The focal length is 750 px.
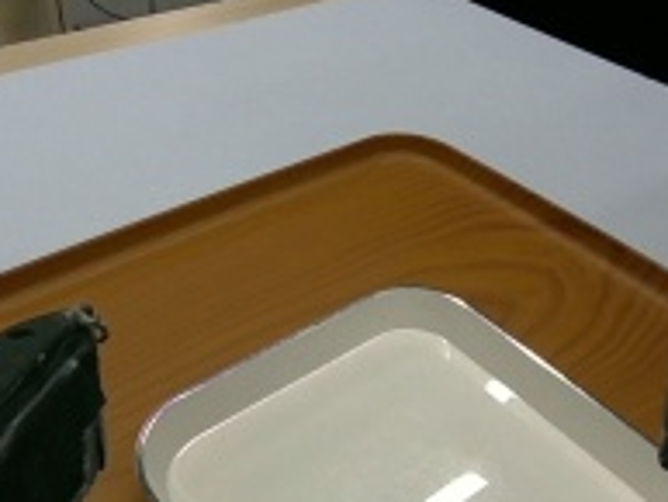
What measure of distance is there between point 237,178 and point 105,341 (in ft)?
0.476

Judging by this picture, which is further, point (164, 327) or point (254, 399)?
point (164, 327)

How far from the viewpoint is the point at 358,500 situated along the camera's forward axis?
0.851 feet

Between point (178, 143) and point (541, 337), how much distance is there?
9.64 inches

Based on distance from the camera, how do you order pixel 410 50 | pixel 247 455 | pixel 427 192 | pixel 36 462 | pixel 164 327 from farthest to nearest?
pixel 410 50, pixel 427 192, pixel 164 327, pixel 247 455, pixel 36 462

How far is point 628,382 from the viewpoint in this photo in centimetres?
31.3

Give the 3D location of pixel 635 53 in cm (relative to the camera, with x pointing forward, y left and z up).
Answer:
(107.4, -42.3, 27.6)

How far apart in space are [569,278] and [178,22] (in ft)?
1.605

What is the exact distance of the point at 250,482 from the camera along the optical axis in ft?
0.857

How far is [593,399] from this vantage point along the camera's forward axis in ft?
0.930

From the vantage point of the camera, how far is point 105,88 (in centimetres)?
50.7

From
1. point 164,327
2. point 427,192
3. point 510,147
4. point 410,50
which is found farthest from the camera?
point 410,50

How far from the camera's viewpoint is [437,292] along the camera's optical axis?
12.69 inches

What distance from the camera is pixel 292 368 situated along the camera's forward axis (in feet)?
0.982

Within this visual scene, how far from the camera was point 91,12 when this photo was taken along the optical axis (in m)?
2.091

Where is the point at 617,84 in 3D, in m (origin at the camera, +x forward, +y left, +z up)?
(0.562, -0.209, 0.122)

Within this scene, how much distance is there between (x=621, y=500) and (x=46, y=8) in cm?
182.4

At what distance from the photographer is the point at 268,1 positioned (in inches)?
29.54

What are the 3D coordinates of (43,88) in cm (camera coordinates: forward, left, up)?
(50.0, 19.2, 10.7)

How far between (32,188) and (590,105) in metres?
0.369

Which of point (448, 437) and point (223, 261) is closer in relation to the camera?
point (448, 437)

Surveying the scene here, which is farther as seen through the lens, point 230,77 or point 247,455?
point 230,77

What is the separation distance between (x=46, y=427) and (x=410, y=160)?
0.384m
